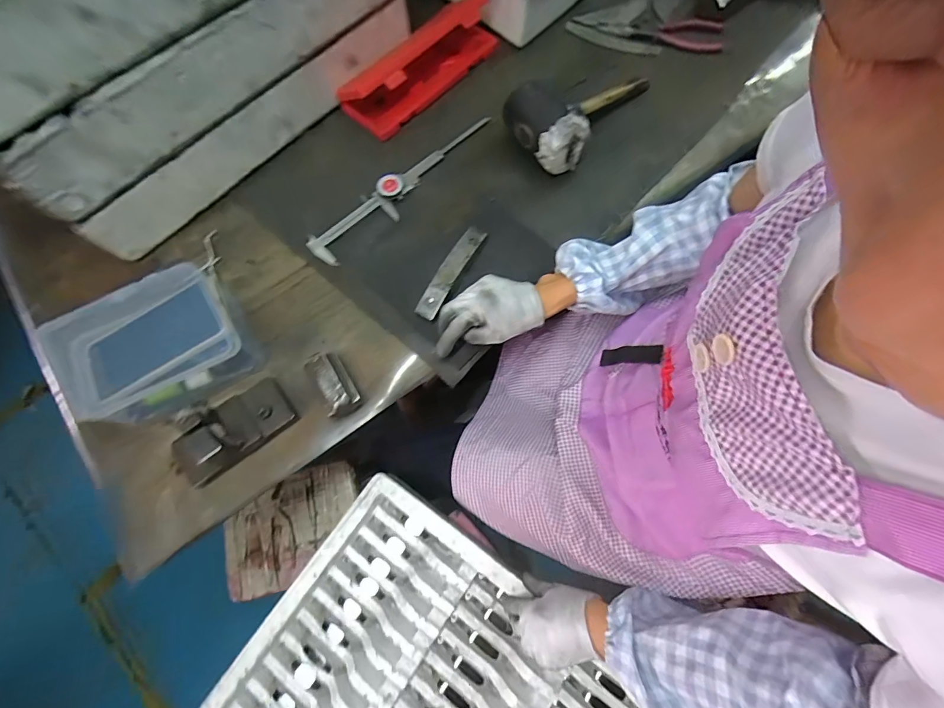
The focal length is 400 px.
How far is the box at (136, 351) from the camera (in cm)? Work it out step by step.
Endpoints: (60, 389), (235, 307)
Real span: about 22.3 cm
Apparent span = sqrt((235 - 60)^2 + (389 - 307)^2) = 193 px
Distance from the camera = focal length * real span / apparent span = 400 * 22.3 / 193 = 46.2 cm
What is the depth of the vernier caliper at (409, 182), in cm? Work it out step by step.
Endpoints: (317, 258), (489, 117)
Real span: about 31.6 cm
Apparent span = sqrt((489 - 317)^2 + (258 - 117)^2) = 222 px
Distance from the camera = focal length * real span / apparent span = 400 * 31.6 / 222 = 56.9 cm
